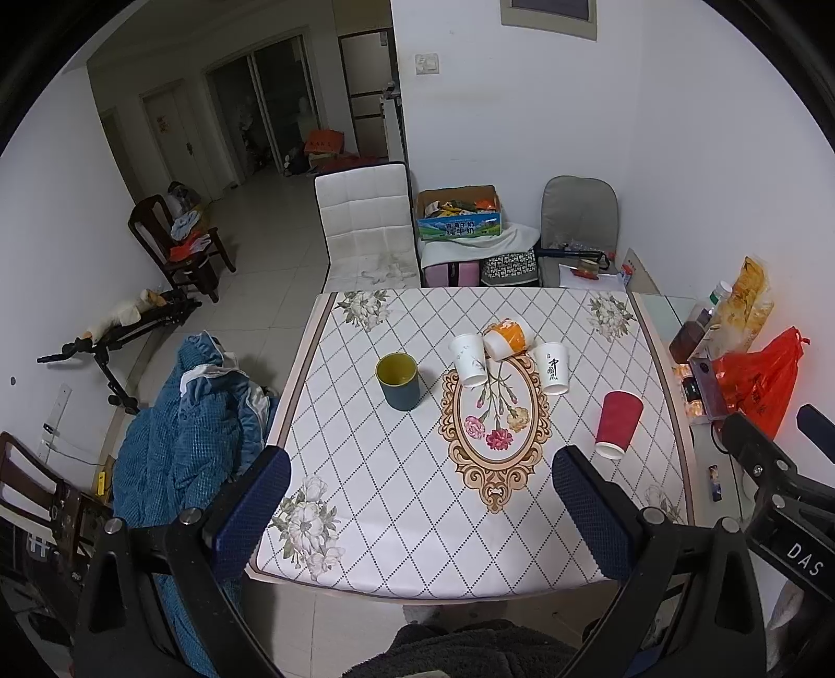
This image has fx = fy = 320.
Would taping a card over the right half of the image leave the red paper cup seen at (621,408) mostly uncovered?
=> no
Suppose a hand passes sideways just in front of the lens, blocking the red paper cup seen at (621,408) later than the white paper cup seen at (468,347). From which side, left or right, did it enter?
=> left
